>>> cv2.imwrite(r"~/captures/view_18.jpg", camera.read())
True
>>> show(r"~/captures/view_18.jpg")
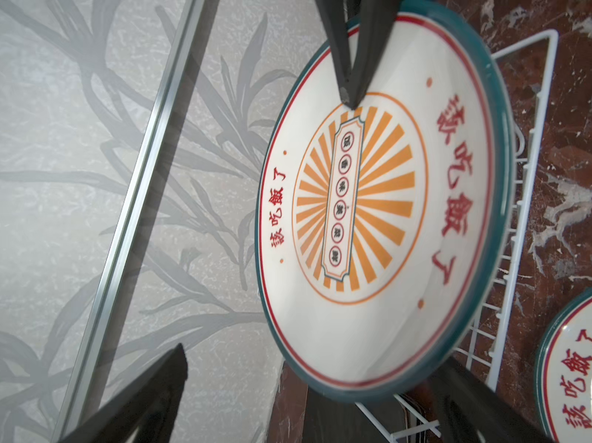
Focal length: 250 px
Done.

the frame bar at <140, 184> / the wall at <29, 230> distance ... 18.4 centimetres
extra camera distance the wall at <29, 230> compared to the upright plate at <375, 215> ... 31.2 centimetres
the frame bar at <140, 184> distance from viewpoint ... 47.7 centimetres
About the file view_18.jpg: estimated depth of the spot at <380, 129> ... 13.5 centimetres
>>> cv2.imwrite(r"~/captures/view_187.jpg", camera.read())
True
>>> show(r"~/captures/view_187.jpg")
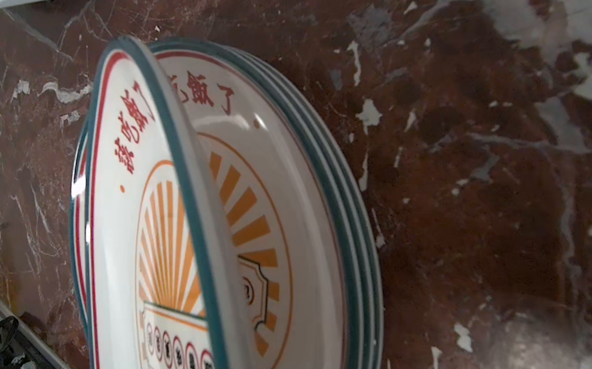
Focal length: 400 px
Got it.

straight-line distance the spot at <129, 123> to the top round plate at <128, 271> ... 7.7 centimetres
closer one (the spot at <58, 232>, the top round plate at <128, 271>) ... the top round plate at <128, 271>
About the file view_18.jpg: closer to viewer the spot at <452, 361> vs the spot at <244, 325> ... the spot at <452, 361>
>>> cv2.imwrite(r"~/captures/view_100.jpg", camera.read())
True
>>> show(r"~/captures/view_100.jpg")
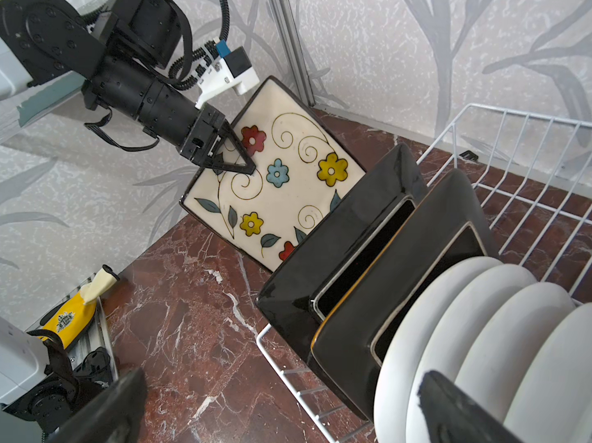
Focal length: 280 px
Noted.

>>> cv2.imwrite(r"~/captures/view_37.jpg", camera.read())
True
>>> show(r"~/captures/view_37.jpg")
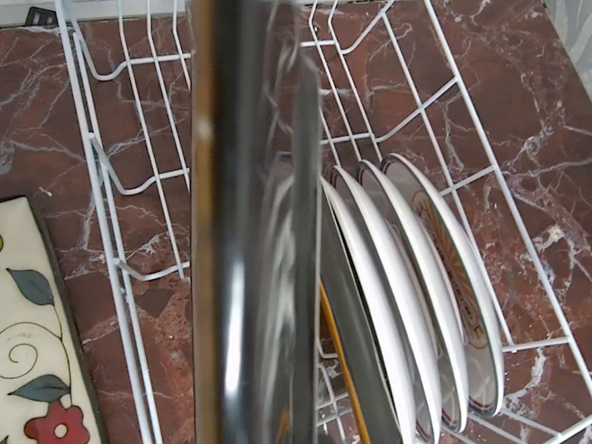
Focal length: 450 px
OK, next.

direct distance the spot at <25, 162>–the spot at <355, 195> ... 29.1 centimetres
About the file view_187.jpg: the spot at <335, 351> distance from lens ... 12.2 centimetres
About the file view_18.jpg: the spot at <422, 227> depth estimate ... 10.4 centimetres
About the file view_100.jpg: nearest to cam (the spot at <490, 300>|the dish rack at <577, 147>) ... the spot at <490, 300>
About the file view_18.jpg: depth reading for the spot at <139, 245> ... 51.3 centimetres
